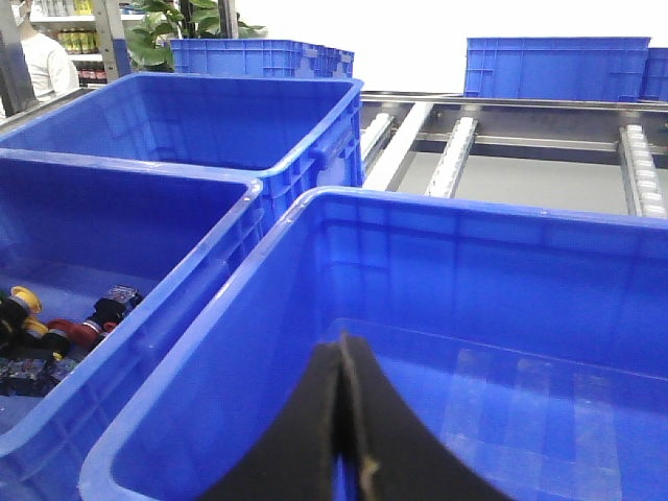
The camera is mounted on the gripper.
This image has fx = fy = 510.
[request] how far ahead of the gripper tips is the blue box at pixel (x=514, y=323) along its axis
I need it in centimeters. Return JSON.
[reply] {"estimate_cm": 33.3}
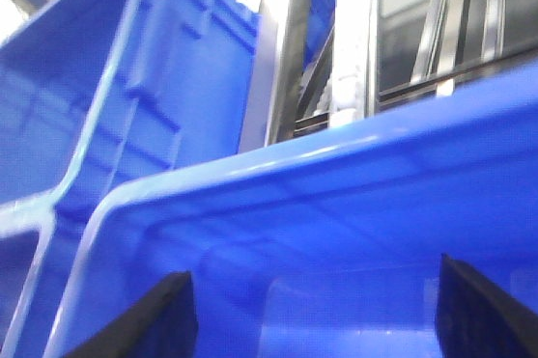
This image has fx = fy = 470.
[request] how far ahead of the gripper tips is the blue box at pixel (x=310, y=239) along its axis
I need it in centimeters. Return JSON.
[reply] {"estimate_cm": 17.3}
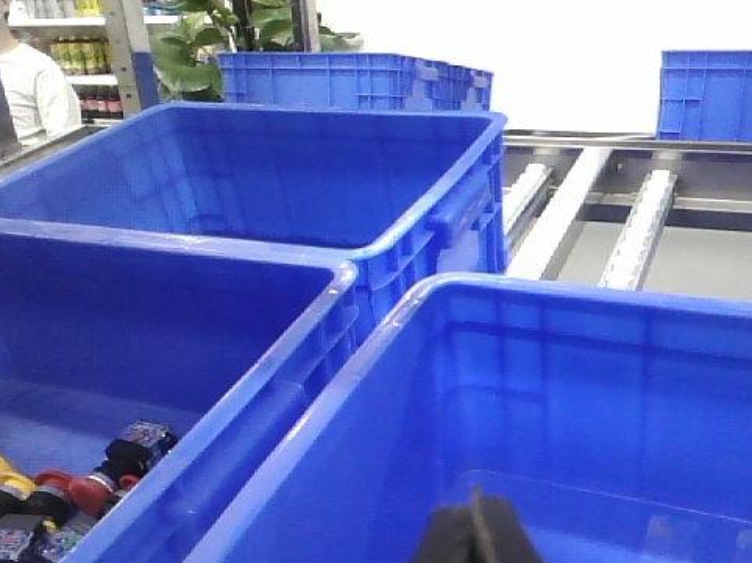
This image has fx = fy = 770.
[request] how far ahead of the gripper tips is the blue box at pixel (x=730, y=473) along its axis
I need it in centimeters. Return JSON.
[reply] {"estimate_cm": 33.2}
